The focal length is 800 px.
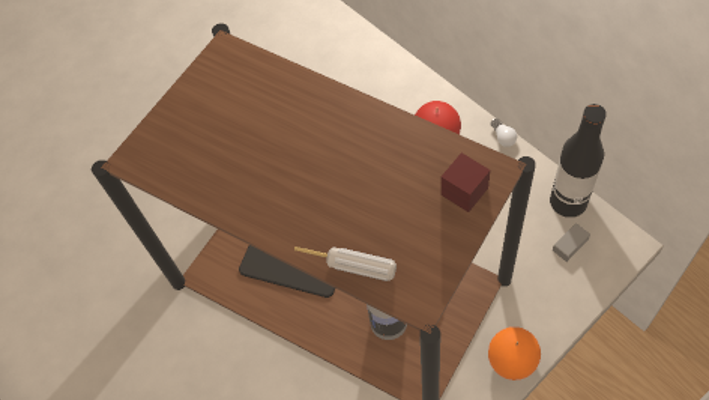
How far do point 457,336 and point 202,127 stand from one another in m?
0.460

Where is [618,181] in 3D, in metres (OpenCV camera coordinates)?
(0.564, -0.041, 1.659)

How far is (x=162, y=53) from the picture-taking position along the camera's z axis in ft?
4.756

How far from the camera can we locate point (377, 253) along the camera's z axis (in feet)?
2.815

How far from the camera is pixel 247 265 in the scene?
1.207 meters

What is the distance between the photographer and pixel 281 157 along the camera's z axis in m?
0.931

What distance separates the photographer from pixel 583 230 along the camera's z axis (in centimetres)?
118.0

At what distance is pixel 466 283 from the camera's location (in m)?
1.169

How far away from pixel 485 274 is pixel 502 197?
316mm

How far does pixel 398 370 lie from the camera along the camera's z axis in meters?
1.111

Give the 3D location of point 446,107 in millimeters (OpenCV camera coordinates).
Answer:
(147, -146, 1257)

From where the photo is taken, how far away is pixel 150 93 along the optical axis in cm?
140.6

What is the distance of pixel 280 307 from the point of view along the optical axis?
117.6cm

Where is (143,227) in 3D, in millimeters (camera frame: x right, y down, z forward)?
(-268, 36, 1052)
